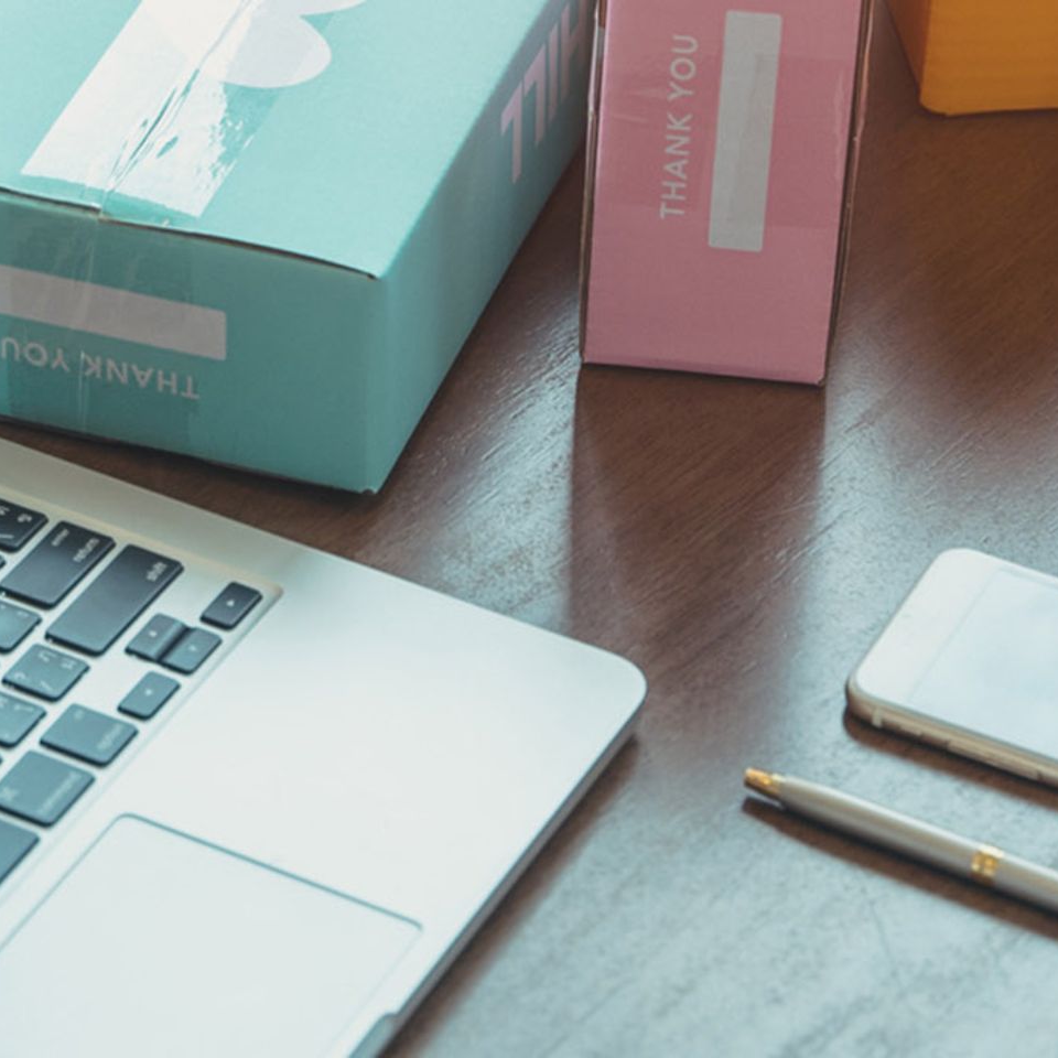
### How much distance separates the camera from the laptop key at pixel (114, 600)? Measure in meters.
The distance between the camera and the laptop key at pixel (114, 600) comes out to 0.777 m.

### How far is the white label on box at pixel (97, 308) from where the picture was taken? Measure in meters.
The distance between the camera and the white label on box at pixel (97, 308) comes out to 0.812 m.

